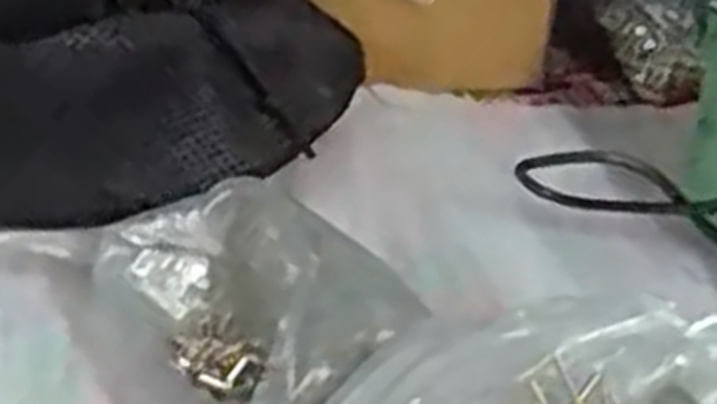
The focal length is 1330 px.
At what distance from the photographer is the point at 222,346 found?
0.481 metres

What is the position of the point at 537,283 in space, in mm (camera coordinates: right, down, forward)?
(72, 33, 531)

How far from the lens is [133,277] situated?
488 millimetres

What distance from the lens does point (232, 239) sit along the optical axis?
19.47 inches

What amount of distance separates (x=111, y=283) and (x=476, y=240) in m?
0.157

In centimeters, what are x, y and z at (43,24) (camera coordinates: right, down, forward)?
(-12.3, -7.0, 53.6)

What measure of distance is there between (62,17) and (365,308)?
176 millimetres

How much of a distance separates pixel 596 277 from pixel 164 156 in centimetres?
18.2

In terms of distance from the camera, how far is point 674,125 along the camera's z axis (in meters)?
0.637

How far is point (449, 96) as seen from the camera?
0.645 meters

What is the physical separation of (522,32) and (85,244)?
24.1cm

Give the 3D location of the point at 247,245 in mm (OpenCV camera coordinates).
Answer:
(-40, 16, 494)

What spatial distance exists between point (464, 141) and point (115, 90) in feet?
0.544

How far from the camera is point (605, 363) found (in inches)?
17.25

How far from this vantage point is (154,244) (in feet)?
1.615

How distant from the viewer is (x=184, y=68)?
55.8cm

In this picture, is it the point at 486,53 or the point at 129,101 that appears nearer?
the point at 129,101

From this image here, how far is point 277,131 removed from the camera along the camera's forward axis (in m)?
0.555

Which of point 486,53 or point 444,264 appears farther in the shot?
point 486,53

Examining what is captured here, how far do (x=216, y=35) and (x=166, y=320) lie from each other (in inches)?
5.65
